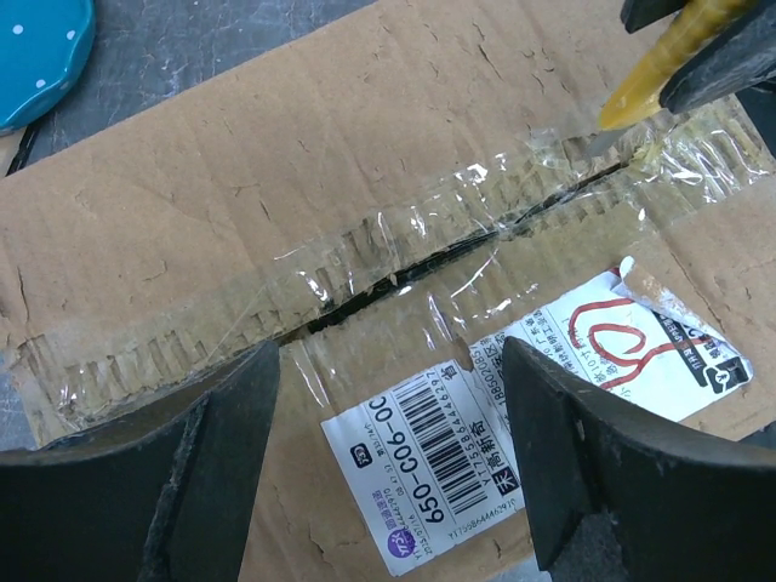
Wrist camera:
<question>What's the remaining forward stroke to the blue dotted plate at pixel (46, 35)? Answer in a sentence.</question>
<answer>I'd say 28.3 cm.</answer>
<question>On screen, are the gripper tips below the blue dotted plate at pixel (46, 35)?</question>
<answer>Yes.</answer>
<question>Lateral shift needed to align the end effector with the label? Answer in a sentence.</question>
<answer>My estimate is 1.1 cm to the right.</answer>
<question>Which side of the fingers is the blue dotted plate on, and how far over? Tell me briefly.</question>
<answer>Maybe 25.2 cm to the left.</answer>
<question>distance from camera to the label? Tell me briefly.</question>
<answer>14.3 cm or so.</answer>
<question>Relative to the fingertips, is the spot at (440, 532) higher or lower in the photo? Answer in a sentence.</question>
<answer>The spot at (440, 532) is lower in the photo.</answer>
